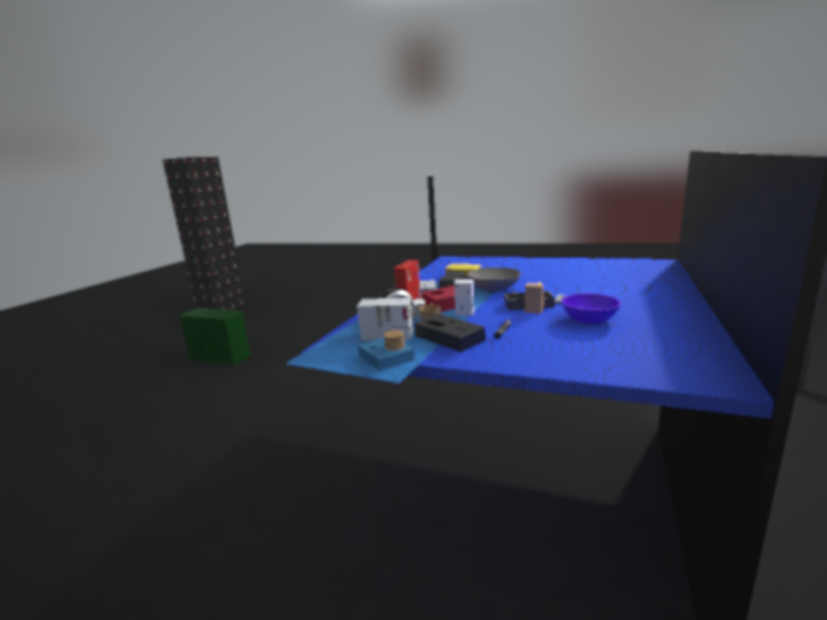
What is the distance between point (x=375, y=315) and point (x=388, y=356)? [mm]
151 millimeters.
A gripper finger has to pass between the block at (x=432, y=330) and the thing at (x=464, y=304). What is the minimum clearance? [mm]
82 millimeters.
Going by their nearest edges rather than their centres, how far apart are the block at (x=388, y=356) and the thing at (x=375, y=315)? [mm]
33 millimeters.
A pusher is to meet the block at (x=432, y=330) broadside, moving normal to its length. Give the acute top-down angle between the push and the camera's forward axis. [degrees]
49 degrees.
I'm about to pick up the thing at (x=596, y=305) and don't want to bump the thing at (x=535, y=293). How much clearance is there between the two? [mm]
50 millimeters.
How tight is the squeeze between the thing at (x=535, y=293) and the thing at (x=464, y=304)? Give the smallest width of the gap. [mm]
123 millimeters.
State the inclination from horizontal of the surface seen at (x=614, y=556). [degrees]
0 degrees.
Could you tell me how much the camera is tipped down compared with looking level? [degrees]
18 degrees.
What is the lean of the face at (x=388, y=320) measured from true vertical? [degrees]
0 degrees.
